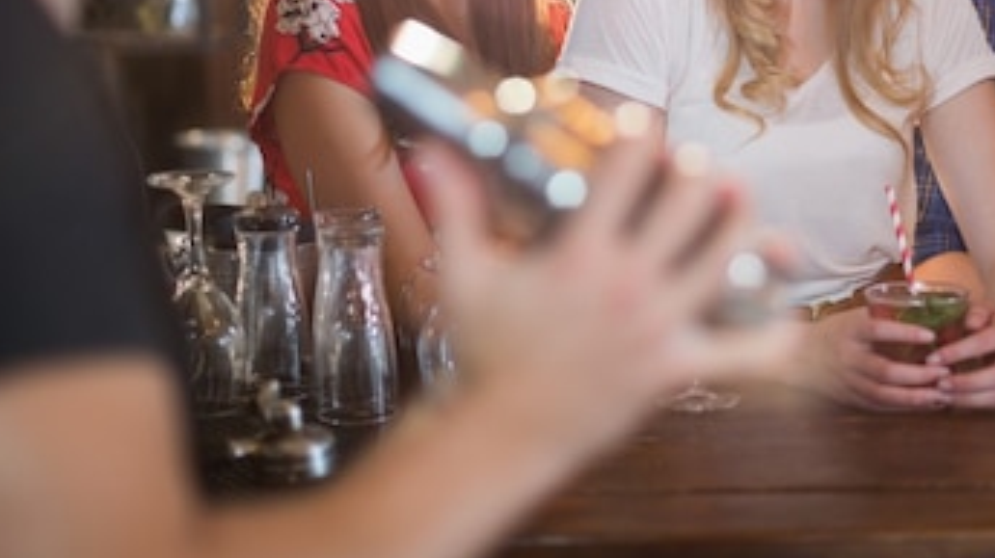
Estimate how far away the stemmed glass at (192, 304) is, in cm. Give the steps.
Edge pixels: (186, 170), (208, 414)
Real size ≈ 26.9 cm
Size in the image = √((208 - 186)² + (414 - 170)²) = 245 px
Focal length ≈ 2060 px
Depth = focal length · real size / size in the image = 2060 · 26.9 / 245 = 226.2 cm
